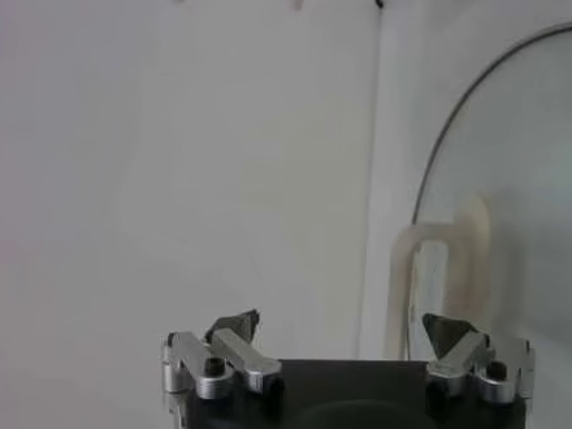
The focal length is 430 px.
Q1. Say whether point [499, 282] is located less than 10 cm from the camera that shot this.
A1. no

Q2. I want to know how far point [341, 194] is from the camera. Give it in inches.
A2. 20.2

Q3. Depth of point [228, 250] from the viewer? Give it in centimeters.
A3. 50.8

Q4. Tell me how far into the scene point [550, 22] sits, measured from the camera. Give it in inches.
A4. 7.9

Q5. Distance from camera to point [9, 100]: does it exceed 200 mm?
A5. yes

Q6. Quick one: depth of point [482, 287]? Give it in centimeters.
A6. 21.7

